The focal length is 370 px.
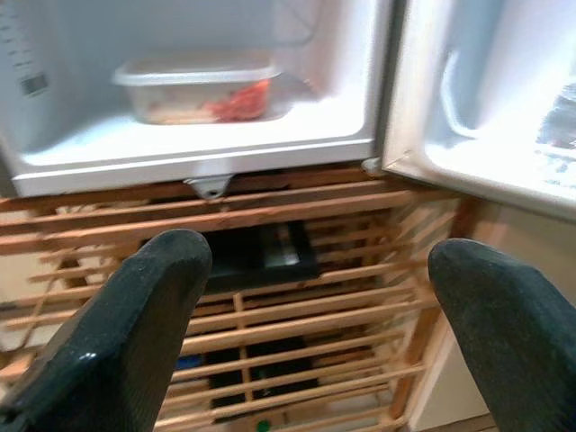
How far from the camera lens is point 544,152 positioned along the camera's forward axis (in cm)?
26.3

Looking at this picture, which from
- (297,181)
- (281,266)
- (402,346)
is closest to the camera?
(297,181)

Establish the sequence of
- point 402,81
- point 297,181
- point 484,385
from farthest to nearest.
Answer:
point 297,181, point 402,81, point 484,385

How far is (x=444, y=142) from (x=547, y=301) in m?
0.241

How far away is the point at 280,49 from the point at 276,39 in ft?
0.048

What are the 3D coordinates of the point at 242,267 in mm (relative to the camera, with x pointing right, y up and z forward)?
(-68, -71, 511)

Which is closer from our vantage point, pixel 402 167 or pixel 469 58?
pixel 469 58

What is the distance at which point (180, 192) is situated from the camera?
410 mm

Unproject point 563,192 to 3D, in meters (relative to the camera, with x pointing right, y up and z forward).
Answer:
(0.187, 0.017, 0.249)

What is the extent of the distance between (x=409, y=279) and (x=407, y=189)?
24.0cm

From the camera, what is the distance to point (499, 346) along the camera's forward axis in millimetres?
74

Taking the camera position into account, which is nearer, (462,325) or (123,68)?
(462,325)

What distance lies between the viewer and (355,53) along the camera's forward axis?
43.6 cm

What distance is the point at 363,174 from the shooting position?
44.9 centimetres

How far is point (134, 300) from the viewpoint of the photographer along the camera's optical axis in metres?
0.064

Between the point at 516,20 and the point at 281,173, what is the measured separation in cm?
26.1

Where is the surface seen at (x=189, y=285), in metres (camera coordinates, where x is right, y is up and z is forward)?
(-0.024, -0.016, 0.086)

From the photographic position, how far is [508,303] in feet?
0.231

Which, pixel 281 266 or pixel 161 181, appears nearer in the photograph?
pixel 161 181

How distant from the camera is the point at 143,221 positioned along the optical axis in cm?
37.5

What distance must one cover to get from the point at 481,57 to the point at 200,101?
0.297m

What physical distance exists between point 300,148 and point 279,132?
0.124 feet

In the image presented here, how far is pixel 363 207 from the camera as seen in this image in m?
0.386
